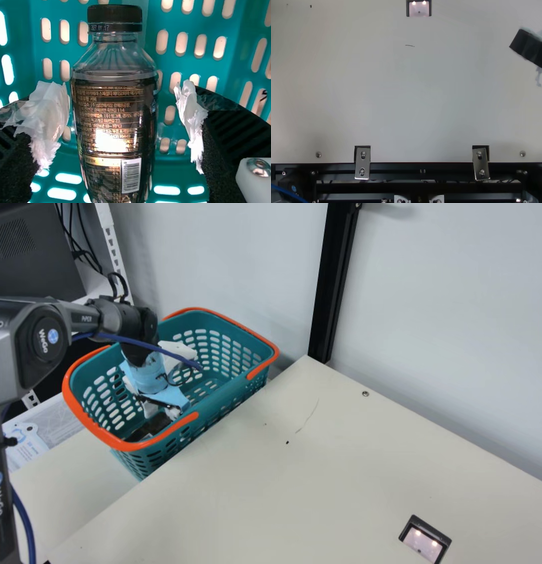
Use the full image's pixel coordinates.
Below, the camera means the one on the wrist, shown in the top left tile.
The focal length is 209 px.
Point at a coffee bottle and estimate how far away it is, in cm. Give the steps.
Pixel: (114, 127)
Endpoints: (73, 108), (155, 108)
Size in the image = 155 - 73 = 82 px
Physical size ≈ 5.9 cm
Depth = focal length · physical size / size in the image = 209 · 5.9 / 82 = 15.0 cm
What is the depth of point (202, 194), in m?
0.201
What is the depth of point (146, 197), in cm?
17.5
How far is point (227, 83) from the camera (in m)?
0.204
